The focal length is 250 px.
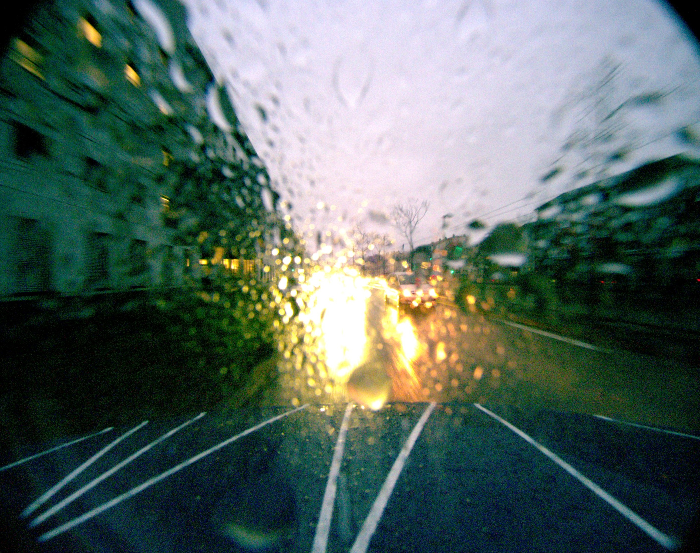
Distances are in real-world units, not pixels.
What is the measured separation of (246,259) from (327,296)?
32.8 m

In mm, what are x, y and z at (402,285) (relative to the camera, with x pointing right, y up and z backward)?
(2467, -294, -11797)

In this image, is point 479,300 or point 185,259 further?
point 185,259

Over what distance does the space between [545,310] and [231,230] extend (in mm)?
9762

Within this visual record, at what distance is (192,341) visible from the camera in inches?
202

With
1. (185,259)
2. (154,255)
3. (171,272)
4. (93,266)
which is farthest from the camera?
(185,259)

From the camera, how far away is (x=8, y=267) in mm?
8719

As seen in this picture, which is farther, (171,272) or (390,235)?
(390,235)

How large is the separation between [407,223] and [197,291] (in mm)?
16995

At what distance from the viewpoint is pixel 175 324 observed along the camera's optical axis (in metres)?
6.52

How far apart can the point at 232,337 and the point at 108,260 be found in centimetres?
1249

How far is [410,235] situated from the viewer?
19869 millimetres

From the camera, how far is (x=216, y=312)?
345 inches

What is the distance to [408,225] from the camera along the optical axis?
2096 cm

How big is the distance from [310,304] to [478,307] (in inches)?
330

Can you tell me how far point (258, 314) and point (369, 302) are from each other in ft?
20.6

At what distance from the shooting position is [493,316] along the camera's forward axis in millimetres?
8436

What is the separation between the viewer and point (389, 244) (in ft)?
90.7

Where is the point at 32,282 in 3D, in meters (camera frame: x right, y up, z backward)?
(-12.48, -0.12, -9.61)

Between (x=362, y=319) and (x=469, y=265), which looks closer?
(x=362, y=319)

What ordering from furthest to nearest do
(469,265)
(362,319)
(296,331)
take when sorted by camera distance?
(469,265) → (362,319) → (296,331)

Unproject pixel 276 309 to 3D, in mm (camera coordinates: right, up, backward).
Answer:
(-3542, -1424, -11662)

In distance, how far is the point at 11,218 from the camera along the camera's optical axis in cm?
882
